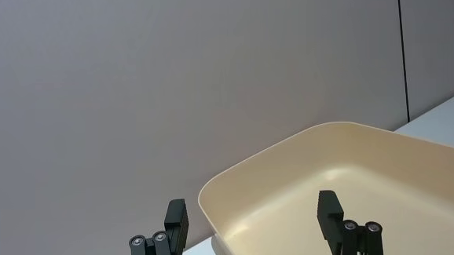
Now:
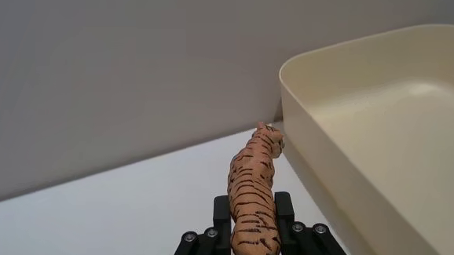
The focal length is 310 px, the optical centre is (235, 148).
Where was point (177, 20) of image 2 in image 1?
[87, 172]
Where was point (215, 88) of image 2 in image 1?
[136, 214]
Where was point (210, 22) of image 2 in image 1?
[115, 166]
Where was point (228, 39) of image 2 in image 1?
[136, 174]
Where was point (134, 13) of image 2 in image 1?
[49, 177]
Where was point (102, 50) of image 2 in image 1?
[26, 211]
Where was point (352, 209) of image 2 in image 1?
out of view
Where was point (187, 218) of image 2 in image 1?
out of view
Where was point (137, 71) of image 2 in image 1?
[62, 219]
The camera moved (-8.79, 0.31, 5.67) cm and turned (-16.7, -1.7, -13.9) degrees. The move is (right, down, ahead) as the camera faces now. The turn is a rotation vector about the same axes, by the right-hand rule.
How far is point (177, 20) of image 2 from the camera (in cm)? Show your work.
Same point in image 1: (87, 172)
Lens distortion: small
With the camera's turn undone = (87, 172) rotated by (16.7, 1.7, 13.9) degrees = (103, 45)
Disparity in x = 103 − 177 = -74 px
Pixels from centre = 103 − 235 = -132 px
Depth = (focal length × move right − pixels from centre × move ahead) ÷ disparity = (310 × (-8.79) − (-132) × 5.67) ÷ (-74) = (-2724.9 − (-748.44)) ÷ (-74) = -1976.46 ÷ (-74) = 26.7 cm
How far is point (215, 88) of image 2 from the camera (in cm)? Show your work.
Same point in image 1: (136, 214)
Lens distortion: small
With the camera's turn undone = (136, 214) rotated by (16.7, 1.7, 13.9) degrees = (145, 99)
Disparity in x = 145 − 215 = -70 px
Pixels from centre = 145 − 235 = -90 px
Depth = (focal length × move right − pixels from centre × move ahead) ÷ disparity = (310 × (-8.79) − (-90) × 5.67) ÷ (-70) = (-2724.9 − (-510.3)) ÷ (-70) = -2214.6 ÷ (-70) = 31.6 cm
